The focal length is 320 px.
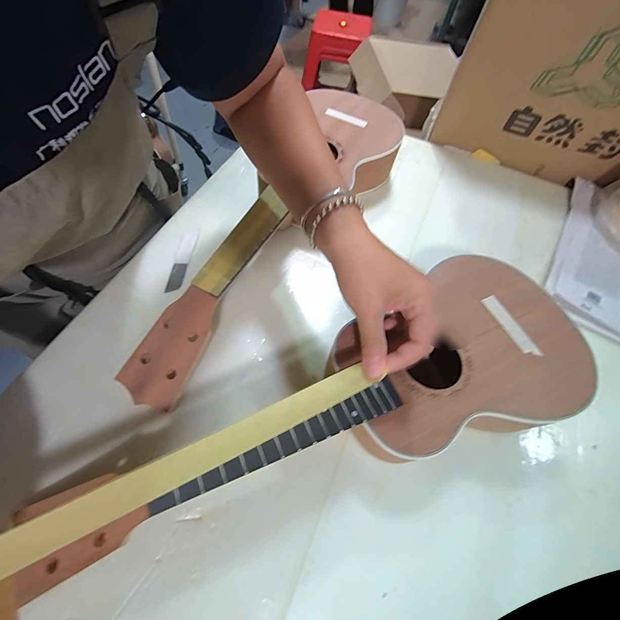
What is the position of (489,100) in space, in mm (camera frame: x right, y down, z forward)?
(284, -335, 528)

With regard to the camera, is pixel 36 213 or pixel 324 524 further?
pixel 324 524

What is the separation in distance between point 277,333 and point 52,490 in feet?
0.811

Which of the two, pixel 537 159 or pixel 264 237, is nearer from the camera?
pixel 264 237

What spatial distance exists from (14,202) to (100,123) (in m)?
0.070

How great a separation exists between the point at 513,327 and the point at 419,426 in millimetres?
138

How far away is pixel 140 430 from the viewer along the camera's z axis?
0.301m

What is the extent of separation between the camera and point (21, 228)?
19.7 centimetres

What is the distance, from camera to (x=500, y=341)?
12.45 inches

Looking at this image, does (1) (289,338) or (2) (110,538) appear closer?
(2) (110,538)

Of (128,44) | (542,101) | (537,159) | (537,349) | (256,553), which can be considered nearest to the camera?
(128,44)

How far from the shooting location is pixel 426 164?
0.555 metres

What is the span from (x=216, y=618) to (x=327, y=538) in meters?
0.102

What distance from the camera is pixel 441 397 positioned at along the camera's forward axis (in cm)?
28.5

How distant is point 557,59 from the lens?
45.6 centimetres

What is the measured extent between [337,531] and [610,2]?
65.7 centimetres

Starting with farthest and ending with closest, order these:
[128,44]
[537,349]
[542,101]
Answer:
1. [542,101]
2. [537,349]
3. [128,44]

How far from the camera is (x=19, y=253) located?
0.212 meters

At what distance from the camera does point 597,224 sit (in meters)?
0.506

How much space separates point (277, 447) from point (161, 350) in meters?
0.153

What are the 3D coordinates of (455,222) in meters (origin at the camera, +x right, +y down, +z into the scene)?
(0.216, -0.132, 0.493)

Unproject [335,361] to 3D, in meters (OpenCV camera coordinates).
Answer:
(0.021, 0.047, 0.294)

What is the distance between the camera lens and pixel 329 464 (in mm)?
305
